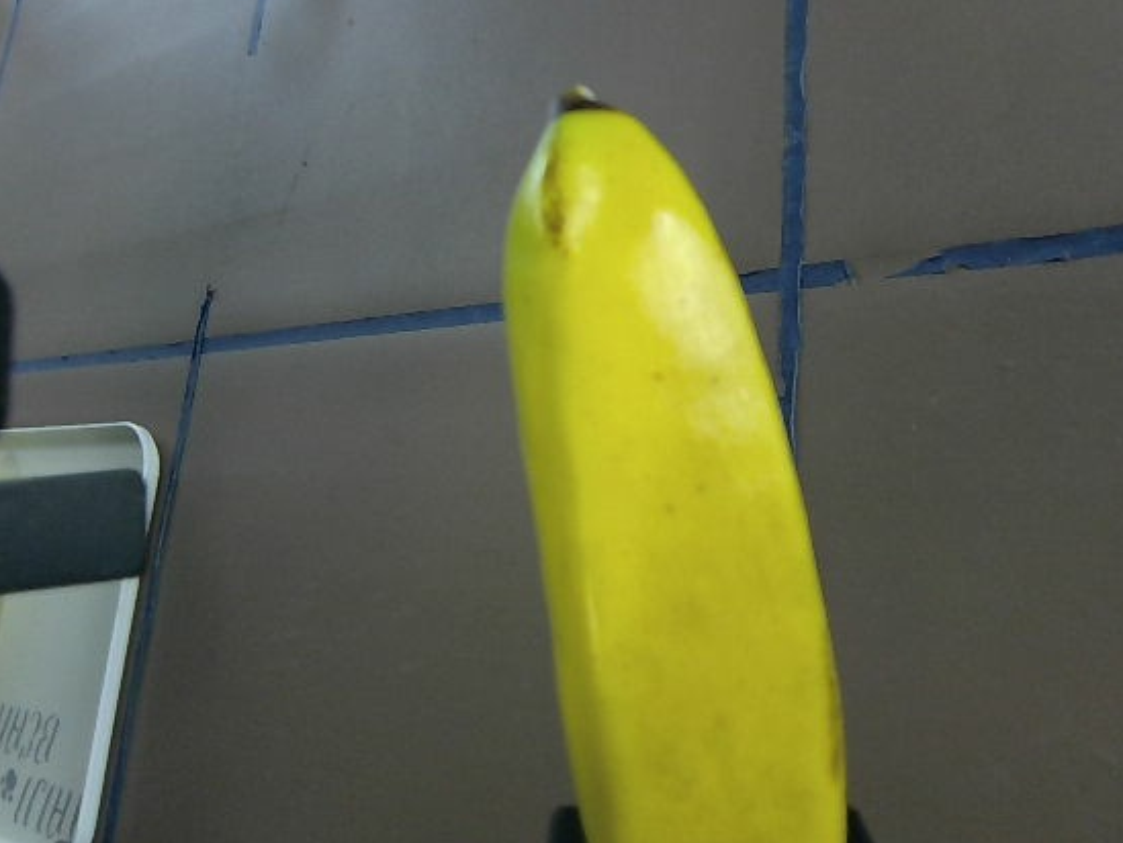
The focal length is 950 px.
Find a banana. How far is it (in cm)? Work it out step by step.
Pixel: (684, 592)
Opposite edges: (532, 494), (791, 455)
Span in the image = sqrt((791 - 532)**2 + (494 - 455)**2) = 262 px
True span ~ 3.5 cm
Distance from the camera = focal length * true span / span in the image = 950 * 3.5 / 262 = 12.7 cm
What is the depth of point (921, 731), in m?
0.31
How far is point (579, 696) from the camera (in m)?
0.12
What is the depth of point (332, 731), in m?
0.46
